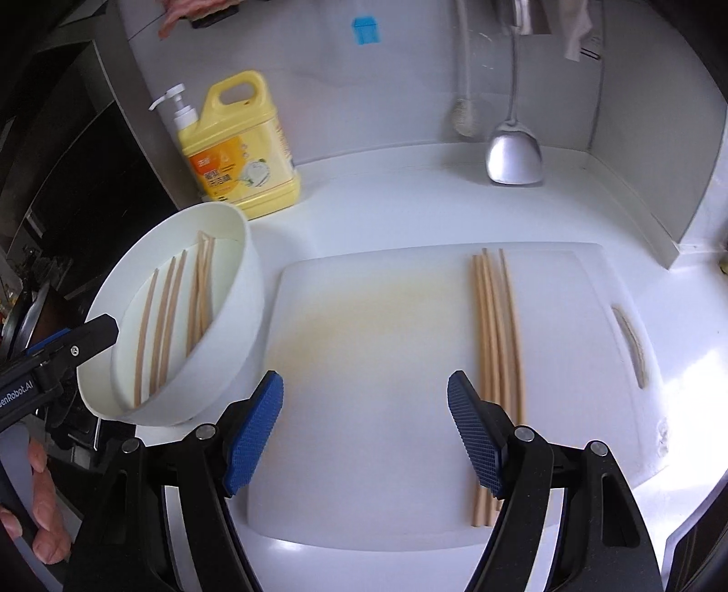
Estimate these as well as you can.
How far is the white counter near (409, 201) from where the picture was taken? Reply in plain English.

Somewhere near 35.7 cm.

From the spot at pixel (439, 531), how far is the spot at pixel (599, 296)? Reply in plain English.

Just about 26.6 cm.

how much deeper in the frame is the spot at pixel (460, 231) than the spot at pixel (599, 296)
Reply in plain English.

9.1 cm, approximately.

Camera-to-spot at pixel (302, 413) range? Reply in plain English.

Roughly 21.0 cm.

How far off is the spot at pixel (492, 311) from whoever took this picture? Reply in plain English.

The camera is 22.7 cm from the spot at pixel (492, 311).

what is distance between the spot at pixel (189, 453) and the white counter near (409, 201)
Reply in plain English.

36.9 cm or so.

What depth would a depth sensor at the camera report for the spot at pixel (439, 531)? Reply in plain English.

I'd estimate 14.4 cm.

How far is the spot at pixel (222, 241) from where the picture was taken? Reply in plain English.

33.8 cm or so.

